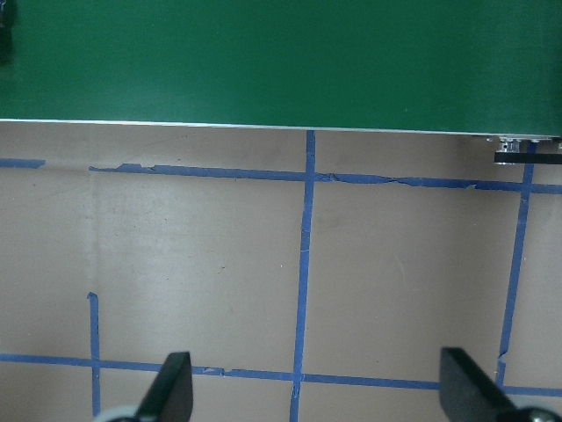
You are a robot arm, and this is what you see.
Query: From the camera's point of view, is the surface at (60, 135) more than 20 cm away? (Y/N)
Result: Y
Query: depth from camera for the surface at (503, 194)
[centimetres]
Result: 45 cm
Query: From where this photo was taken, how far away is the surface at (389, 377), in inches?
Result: 19 in
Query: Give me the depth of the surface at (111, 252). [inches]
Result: 19 in
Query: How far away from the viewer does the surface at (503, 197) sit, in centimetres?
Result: 45 cm
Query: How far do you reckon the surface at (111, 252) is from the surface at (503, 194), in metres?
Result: 0.45 m
